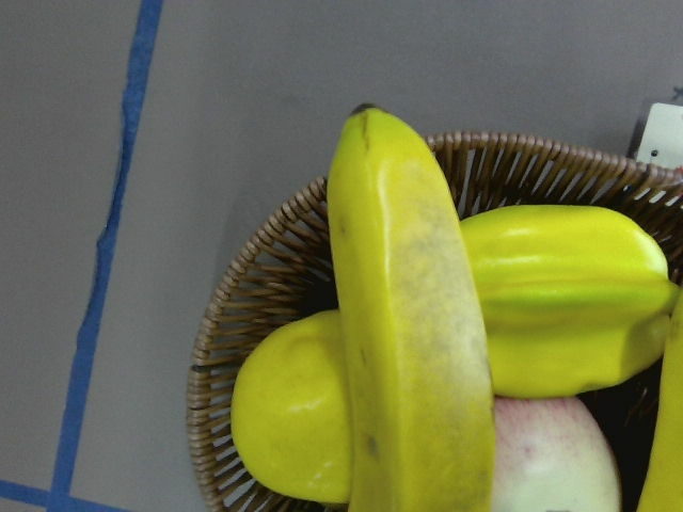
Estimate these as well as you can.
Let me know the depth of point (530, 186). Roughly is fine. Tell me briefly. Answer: It's 197 mm away.
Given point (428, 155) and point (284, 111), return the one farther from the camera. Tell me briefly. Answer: Point (284, 111), it's more distant.
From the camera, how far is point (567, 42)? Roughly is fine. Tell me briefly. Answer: It's roughly 219 mm from the lens.
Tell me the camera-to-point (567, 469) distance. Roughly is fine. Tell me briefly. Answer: The depth is 164 mm.
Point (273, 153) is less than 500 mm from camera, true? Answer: Yes
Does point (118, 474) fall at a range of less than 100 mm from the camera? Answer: No
